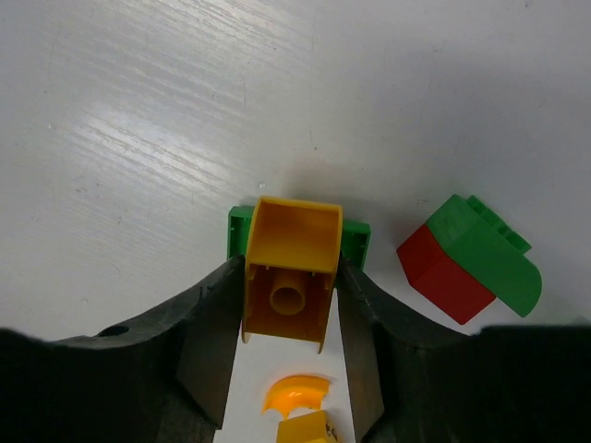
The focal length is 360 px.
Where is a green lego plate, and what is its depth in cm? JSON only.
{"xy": [471, 233], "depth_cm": 14.0}
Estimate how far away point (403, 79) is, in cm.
14.7
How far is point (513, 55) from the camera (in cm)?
14.1
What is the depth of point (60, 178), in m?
0.174
